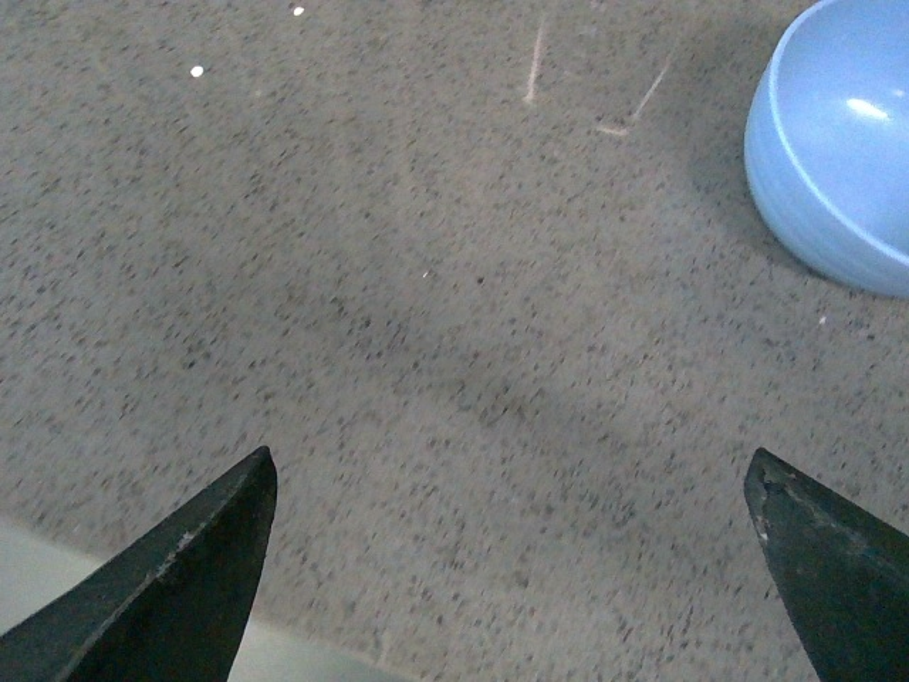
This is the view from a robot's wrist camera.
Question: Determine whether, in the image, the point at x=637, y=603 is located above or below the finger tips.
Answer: Below.

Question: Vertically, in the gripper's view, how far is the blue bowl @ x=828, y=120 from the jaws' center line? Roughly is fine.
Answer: Up by 30 mm.

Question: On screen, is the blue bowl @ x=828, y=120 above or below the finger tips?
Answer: Above.

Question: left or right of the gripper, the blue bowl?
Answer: Right.

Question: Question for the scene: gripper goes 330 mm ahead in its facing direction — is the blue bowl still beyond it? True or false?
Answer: False.

